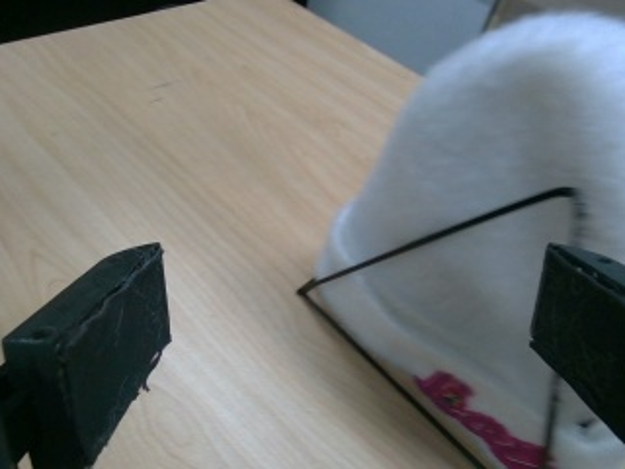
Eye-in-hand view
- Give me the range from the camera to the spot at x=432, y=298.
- 0.211 m
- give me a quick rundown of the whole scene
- A soft white fabric item that looks like a hat, with pink detailing near its lower edge, sits on a light wood-grain surface. Thin black lines form an angular outline in front of it. Dark gripper jaws show at the left and right edges of the frame.
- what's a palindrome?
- A palindrome is a word or phrase that reads the same forwards and backwards, like "level".
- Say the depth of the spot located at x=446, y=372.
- 0.230 m
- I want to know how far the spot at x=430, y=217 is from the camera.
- 0.186 m
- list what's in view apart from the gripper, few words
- fuzzy white hat-like item, thin black outline, wood-grain tabletop
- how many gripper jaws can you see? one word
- Two
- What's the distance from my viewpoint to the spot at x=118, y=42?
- 0.485 m
